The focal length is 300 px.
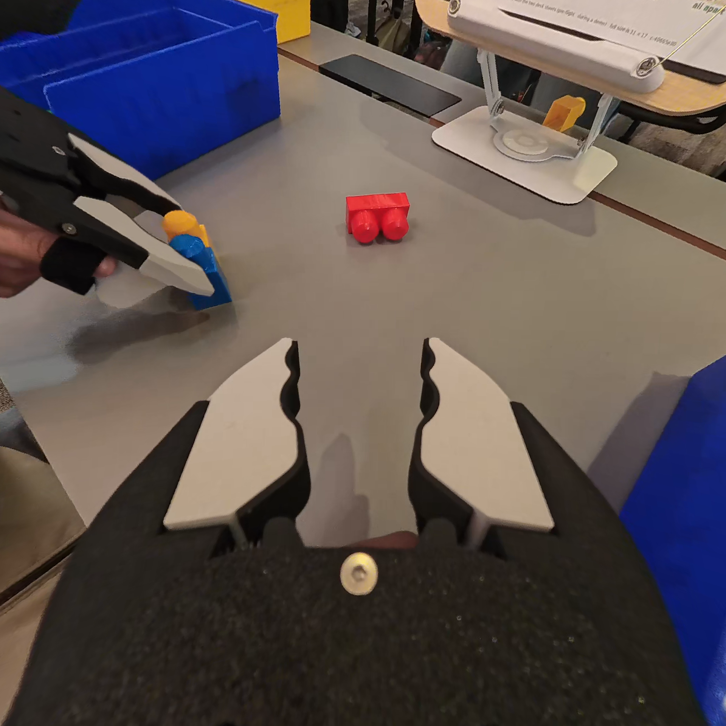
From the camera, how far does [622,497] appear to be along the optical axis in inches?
8.26

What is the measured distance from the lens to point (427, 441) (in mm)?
78

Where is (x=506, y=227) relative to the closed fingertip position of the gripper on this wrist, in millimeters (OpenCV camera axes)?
(165, -146, 206)

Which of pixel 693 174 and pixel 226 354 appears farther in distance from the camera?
pixel 693 174

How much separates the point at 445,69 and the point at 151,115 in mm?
1261

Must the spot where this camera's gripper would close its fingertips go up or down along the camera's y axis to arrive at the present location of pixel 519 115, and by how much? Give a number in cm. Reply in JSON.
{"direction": "up", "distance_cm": 38.3}

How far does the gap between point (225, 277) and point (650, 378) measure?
15.26 inches

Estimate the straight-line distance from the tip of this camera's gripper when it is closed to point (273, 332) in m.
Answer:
0.145

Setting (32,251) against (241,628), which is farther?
(32,251)

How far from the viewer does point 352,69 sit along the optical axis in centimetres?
55.2

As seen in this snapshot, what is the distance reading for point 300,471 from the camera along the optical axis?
7.1 cm

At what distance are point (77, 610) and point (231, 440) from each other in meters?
0.037

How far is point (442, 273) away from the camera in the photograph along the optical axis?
0.310 meters

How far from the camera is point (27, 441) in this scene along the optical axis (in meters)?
0.356

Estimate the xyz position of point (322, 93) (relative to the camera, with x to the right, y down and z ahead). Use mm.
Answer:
(-66, -441, 499)

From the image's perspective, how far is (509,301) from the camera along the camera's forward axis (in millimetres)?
294

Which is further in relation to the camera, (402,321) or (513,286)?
(513,286)

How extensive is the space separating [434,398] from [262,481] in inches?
2.11

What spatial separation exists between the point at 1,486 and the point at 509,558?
0.403 meters

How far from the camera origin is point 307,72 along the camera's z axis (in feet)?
1.768

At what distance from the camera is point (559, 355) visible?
26.6cm

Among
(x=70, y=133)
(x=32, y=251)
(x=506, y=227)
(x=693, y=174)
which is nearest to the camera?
(x=32, y=251)

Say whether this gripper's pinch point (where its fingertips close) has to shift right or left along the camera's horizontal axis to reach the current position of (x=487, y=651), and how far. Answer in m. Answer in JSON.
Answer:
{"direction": "right", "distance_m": 0.018}

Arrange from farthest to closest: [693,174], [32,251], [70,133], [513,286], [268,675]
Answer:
[693,174]
[513,286]
[70,133]
[32,251]
[268,675]

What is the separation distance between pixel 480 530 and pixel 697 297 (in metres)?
0.410

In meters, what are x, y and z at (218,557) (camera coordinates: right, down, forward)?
(-0.024, 0.033, 0.051)

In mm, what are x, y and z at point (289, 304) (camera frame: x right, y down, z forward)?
(-68, -54, 282)
